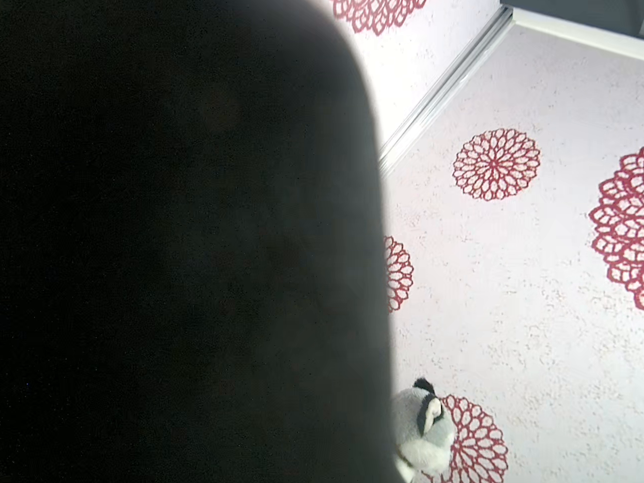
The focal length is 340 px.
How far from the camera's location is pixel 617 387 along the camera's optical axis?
555mm

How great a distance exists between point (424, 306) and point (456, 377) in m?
0.145

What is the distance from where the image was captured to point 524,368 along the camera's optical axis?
62.0 centimetres

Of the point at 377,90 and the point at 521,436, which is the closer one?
the point at 521,436

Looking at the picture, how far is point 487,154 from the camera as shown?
763 millimetres

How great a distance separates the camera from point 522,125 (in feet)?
2.429

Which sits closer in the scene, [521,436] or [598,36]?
[521,436]

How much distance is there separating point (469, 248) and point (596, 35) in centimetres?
46.6

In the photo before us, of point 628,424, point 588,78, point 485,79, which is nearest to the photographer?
point 628,424

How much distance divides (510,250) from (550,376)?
0.227 m

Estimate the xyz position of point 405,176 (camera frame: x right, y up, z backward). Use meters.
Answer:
(0.202, 0.147, -0.844)

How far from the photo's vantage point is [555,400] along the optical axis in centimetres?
58.4

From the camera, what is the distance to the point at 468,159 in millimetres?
780

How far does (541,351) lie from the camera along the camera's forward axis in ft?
2.021

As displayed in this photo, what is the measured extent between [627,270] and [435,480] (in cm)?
48.9

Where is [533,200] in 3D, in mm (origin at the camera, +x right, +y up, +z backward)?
(421, 76, -696)

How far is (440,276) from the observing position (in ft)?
2.425

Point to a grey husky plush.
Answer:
[422,432]
